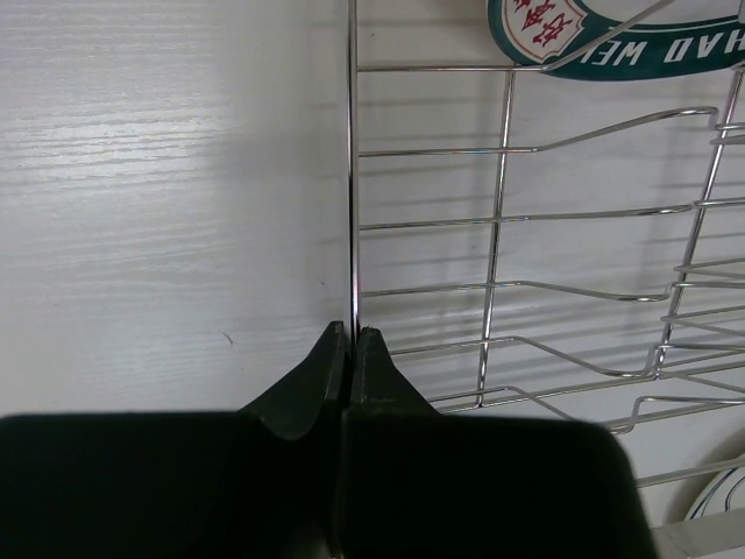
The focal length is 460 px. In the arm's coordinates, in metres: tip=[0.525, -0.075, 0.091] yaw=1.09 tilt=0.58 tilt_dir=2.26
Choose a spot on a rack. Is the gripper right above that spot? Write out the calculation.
Rack: at (707, 358)
Spot straight below the gripper: (322, 265)
Error right in the picture ≈ 0.256 m
Error up in the picture ≈ -0.083 m
Picture right, in the arm's axes = (cos(yaw), sin(yaw)) = (cos(1.09), sin(1.09)) = (0.462, 0.887)
Picture up, in the arm's axes = (-sin(yaw), cos(yaw)) = (-0.887, 0.462)
Move = error right × picture right + error up × picture up = 0.256 × (0.462, 0.887) + (-0.083) × (-0.887, 0.462) = (0.192, 0.189) m
Target = tip + move = (0.525, -0.075) + (0.192, 0.189) = (0.717, 0.114) m
Length of the move = √(0.192² + 0.189²) = 0.269 m
Lined up (within 0.02 m)? 0.269 ≥ 0.02, so no
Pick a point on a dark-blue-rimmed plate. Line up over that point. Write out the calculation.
Dark-blue-rimmed plate: at (696, 35)
Spot straight below the gripper: (322, 265)
Error right in the picture ≈ 0.149 m
Error up in the picture ≈ 0.099 m
Picture right, in the arm's axes = (cos(yaw), sin(yaw)) = (cos(1.09), sin(1.09)) = (0.462, 0.887)
Picture up, in the arm's axes = (-sin(yaw), cos(yaw)) = (-0.887, 0.462)
Move = error right × picture right + error up × picture up = 0.149 × (0.462, 0.887) + 0.099 × (-0.887, 0.462) = (-0.019, 0.178) m
Target = tip + move = (0.525, -0.075) + (-0.019, 0.178) = (0.506, 0.103) m
Length of the move = √((-0.019)² + 0.178²) = 0.179 m
Lined up already (within 0.02 m)? 0.179 ≥ 0.02, so no
